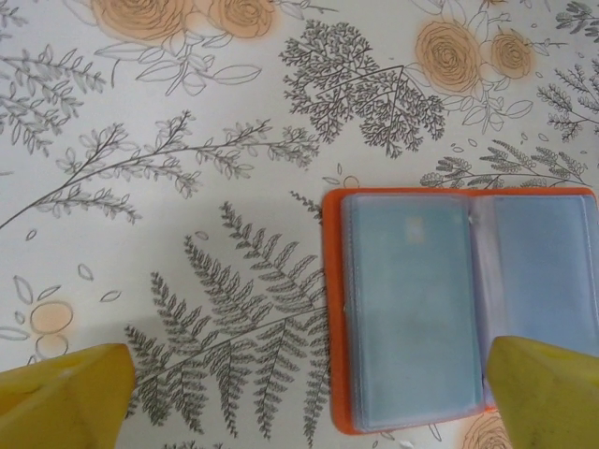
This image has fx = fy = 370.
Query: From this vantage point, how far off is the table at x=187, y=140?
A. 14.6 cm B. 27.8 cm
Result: A
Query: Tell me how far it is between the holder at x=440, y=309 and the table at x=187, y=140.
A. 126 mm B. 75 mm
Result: A
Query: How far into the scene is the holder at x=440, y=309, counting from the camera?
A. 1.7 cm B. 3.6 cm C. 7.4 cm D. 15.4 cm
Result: D
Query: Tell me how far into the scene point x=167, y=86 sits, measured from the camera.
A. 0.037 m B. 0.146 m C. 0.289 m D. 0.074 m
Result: B
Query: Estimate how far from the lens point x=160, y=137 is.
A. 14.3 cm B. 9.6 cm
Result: A
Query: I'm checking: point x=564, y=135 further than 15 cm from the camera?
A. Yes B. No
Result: A
